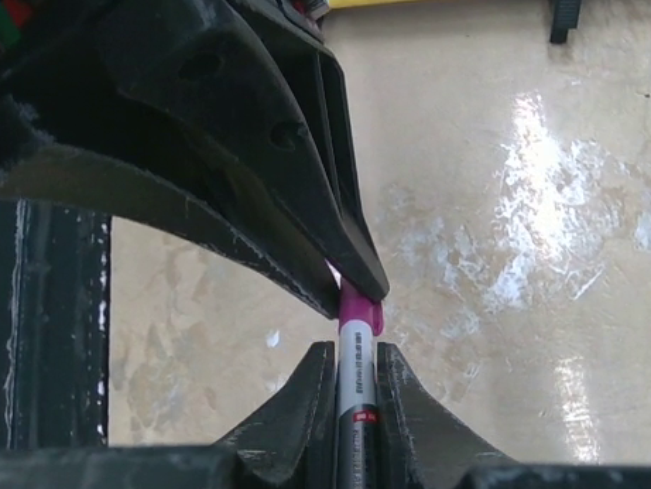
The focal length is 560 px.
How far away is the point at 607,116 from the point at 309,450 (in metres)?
0.281

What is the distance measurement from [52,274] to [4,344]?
5.2 centimetres

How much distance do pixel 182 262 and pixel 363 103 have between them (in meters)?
0.145

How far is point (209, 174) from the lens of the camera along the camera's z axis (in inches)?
5.81

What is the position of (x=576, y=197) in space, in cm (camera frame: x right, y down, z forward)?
(13.1, -2.5, 28.4)

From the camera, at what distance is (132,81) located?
9.4 cm

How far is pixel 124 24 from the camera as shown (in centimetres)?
9.3

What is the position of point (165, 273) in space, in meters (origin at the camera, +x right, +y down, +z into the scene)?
(-0.097, 0.018, 0.346)

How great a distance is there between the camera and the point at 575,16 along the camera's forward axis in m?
0.290

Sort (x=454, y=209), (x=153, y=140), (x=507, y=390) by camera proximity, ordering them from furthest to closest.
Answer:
1. (x=454, y=209)
2. (x=507, y=390)
3. (x=153, y=140)

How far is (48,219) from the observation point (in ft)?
1.244

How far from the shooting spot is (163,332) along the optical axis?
13.19 inches

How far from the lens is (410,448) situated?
0.076 metres

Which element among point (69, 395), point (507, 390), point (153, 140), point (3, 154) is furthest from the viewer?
point (69, 395)

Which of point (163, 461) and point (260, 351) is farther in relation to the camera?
point (260, 351)

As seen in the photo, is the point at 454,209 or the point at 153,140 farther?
the point at 454,209

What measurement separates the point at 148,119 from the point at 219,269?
20.9cm

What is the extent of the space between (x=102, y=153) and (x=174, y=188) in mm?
21

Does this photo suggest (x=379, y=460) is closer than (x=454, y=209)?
Yes

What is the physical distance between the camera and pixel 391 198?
1.034ft

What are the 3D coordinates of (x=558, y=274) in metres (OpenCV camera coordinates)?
(0.119, 0.015, 0.275)

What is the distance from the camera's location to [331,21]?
36.2 centimetres
